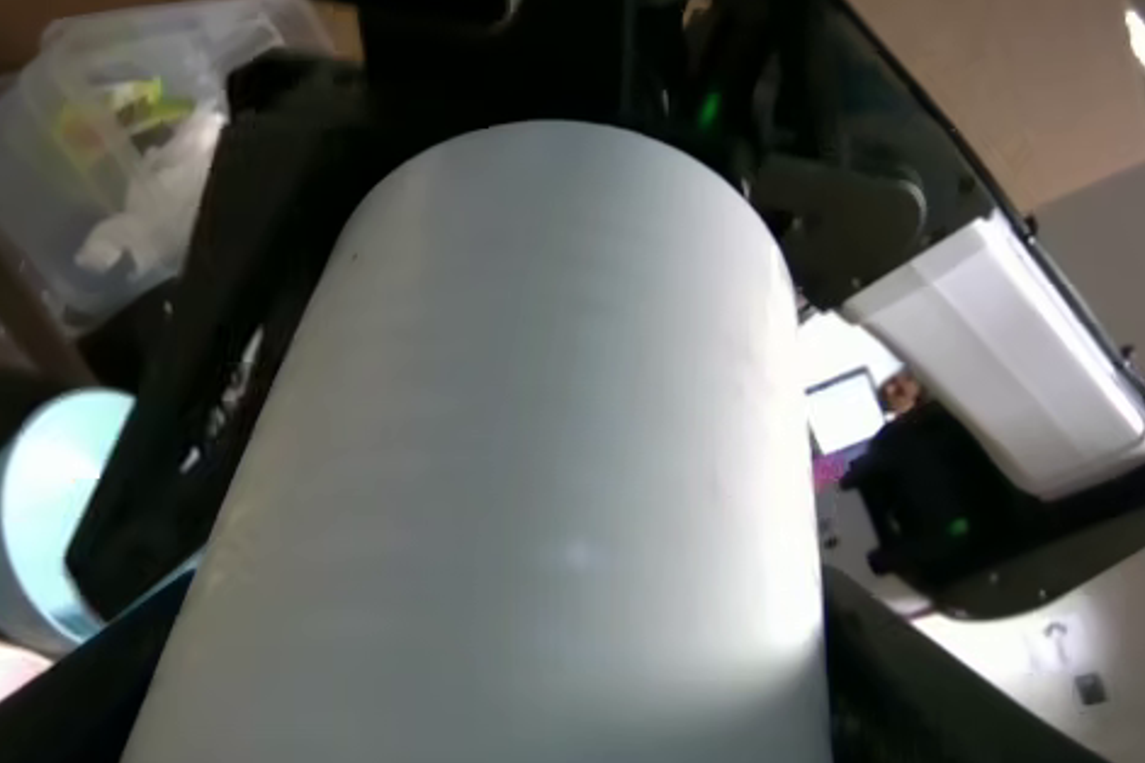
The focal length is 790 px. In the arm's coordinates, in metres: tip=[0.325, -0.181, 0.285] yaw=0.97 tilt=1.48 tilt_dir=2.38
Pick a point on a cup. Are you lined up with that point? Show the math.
Cup: pixel (536, 455)
Where the gripper would land, going straight down: (488, 613)
Error right in the picture: about -0.026 m, ignoring height (the point only appears right of the landing spot because of the viewpoint)
Error up in the picture: about -0.006 m, ignoring height (the point only appears above the landing spot because of the viewpoint)
Picture right, in the arm's axes = (cos(yaw), sin(yaw)) = (cos(0.97), sin(0.97)) = (0.565, 0.825)
Picture up, in the arm's axes = (-sin(yaw), cos(yaw)) = (-0.825, 0.565)
Move = error right * picture right + error up * picture up = -0.026 * (0.565, 0.825) + (-0.006) * (-0.825, 0.565) = (-0.010, -0.025) m
Target = tip + move = (0.325, -0.181) + (-0.010, -0.025) = (0.315, -0.206) m
Length of the move = sqrt((-0.010)^2 + (-0.025)^2) = 0.027 m
Lined up (within 0.02 m)? 0.027 >= 0.02, so no
